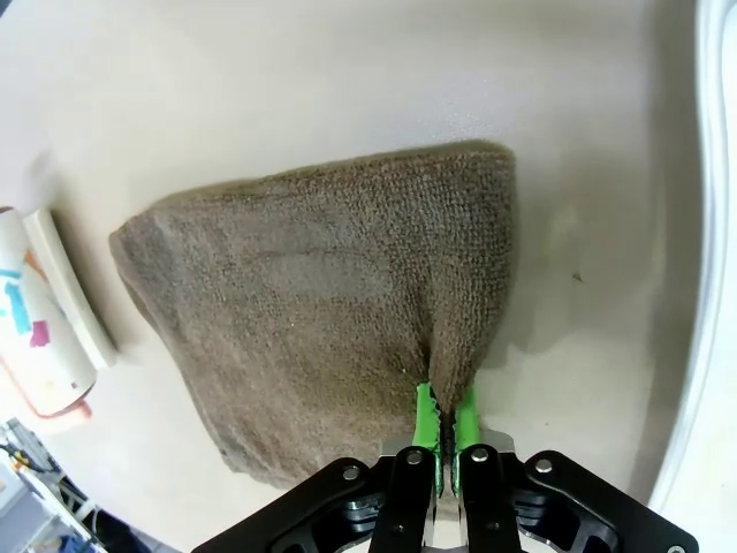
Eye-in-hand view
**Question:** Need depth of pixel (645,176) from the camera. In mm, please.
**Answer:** ~95 mm.

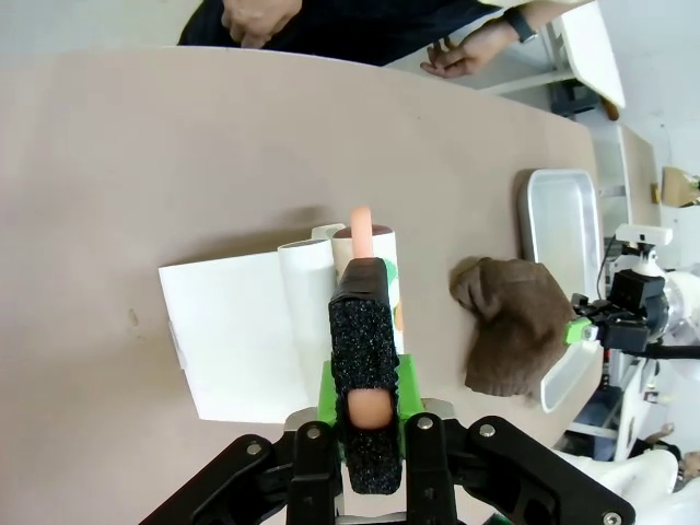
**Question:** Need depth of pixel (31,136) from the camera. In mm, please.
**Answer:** ~156 mm.

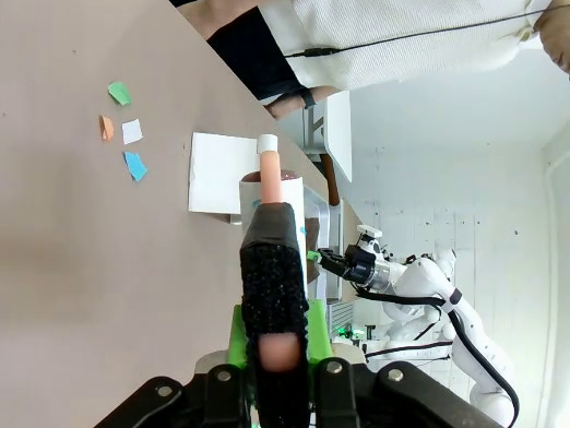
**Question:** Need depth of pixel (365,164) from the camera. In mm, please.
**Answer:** ~4610 mm.

